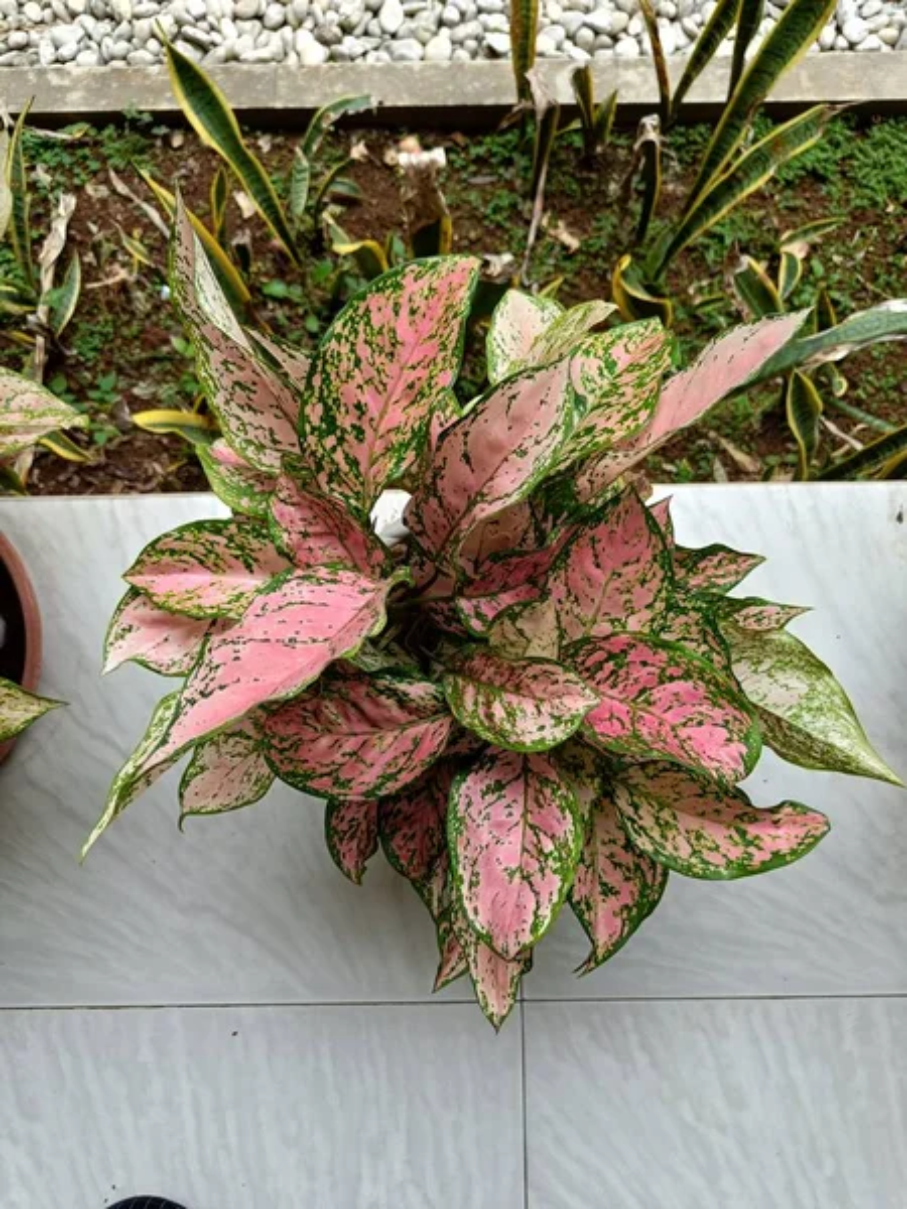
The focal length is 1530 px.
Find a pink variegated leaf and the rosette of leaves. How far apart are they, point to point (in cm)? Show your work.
Pink variegated leaf: at (230, 361), depth ≈ 98.7 cm
Rosette of leaves: at (476, 615), depth ≈ 101.8 cm
Offset across the image ≈ 22.8 cm
Depth offset = 101.8 - 98.7 = 3.1 cm
Total distance = √(offset across the image² + depth offset²) = √(22.8² + 3.1²) = 23.0 cm
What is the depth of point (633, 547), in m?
0.966
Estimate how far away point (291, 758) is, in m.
1.012
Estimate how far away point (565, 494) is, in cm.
104.1
